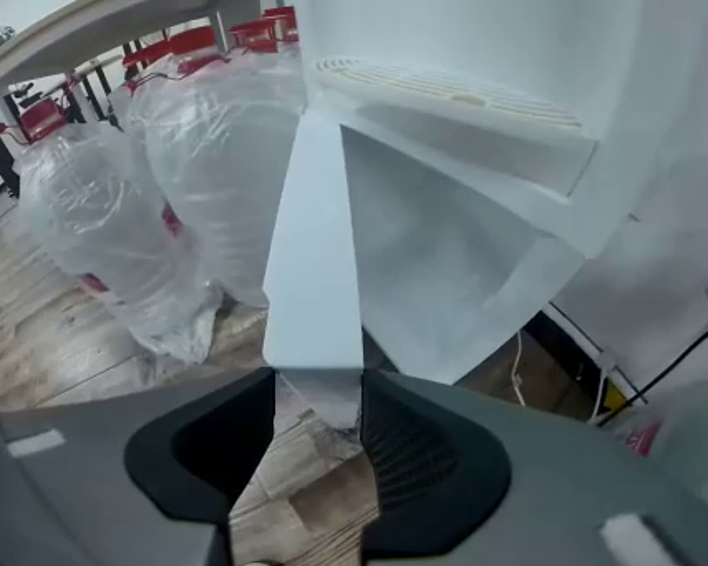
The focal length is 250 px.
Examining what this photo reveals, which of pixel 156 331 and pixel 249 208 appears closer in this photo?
pixel 249 208

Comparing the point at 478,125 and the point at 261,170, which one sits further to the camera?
the point at 261,170

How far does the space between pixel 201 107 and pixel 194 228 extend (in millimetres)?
187

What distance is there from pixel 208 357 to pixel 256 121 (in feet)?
1.507

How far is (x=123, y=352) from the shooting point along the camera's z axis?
0.453 meters

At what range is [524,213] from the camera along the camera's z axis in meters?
0.129

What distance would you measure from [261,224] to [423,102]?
12.70 inches

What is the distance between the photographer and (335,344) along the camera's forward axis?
103 millimetres

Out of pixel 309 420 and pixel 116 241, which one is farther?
pixel 309 420

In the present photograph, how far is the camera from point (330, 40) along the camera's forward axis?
174 mm

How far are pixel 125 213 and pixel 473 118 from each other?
43.5 cm

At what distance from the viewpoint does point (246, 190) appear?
318mm

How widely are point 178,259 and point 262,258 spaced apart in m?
0.176

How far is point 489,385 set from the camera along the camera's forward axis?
0.472 metres

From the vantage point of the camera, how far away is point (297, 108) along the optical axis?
0.278 m

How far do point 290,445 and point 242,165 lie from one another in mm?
452

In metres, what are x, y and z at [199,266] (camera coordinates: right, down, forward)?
(-0.317, -0.029, 0.457)

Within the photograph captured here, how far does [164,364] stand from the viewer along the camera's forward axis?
0.451 meters

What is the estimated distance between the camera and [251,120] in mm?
254

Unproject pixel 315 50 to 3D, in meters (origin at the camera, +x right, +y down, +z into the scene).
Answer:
(-0.031, -0.232, 0.187)

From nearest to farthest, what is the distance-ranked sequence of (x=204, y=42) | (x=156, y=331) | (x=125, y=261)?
(x=204, y=42), (x=125, y=261), (x=156, y=331)

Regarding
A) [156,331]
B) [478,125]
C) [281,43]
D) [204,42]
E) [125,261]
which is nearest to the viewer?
[478,125]

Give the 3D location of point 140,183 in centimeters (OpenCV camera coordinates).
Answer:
(-33.4, -15.1, 28.8)
